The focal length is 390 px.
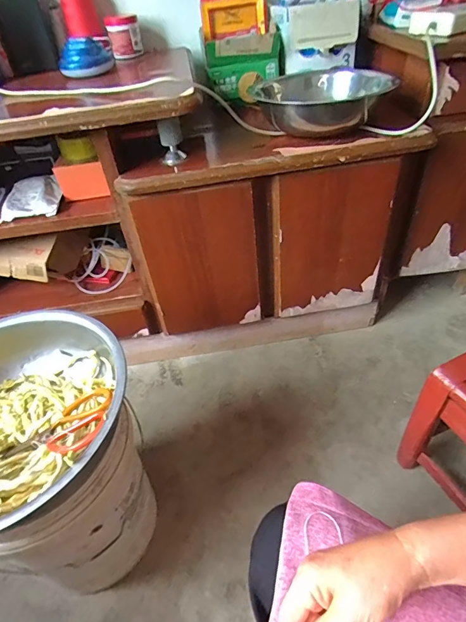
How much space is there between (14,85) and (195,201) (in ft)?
1.755

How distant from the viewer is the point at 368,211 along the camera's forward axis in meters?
0.872

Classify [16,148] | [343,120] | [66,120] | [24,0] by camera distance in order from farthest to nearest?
[16,148], [24,0], [343,120], [66,120]

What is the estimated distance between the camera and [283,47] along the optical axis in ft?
2.951

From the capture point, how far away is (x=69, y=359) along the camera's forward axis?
0.691 m

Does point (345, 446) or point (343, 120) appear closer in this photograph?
point (343, 120)

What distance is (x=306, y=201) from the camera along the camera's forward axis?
810 millimetres

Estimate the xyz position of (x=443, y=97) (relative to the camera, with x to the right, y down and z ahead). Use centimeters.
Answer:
(42.6, -43.1, 79.4)

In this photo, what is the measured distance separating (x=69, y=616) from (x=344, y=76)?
3.751 ft

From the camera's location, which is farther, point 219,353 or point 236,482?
point 219,353

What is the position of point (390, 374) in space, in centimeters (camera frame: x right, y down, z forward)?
(41.4, 16.5, 102.9)

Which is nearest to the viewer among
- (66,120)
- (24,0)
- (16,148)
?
(66,120)

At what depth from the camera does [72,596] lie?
70.9 cm

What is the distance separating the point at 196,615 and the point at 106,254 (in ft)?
2.531

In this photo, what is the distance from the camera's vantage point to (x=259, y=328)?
1079 millimetres

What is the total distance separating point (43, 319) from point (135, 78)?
0.654 m

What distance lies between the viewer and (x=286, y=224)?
860 mm

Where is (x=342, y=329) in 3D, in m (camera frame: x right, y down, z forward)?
(0.324, 0.055, 1.158)

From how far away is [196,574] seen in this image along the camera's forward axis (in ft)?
2.390

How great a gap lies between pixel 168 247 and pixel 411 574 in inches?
27.68

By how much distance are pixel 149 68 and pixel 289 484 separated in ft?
3.369

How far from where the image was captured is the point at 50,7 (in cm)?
88.6
